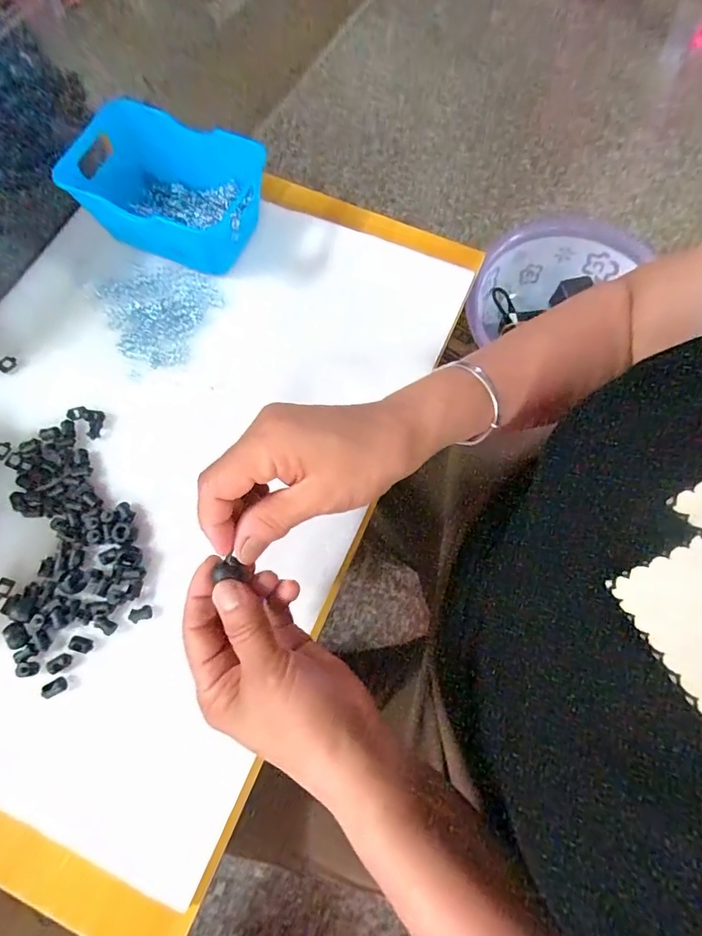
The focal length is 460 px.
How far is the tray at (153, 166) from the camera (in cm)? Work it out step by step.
Edges: (62, 155), (258, 221)
Actual span ≈ 18.1 cm
Span in pixels = sqrt((258 - 62)^2 + (221 - 155)^2) = 207 px
Depth = focal length * actual span / span in pixels = 460 * 18.1 / 207 = 40.2 cm
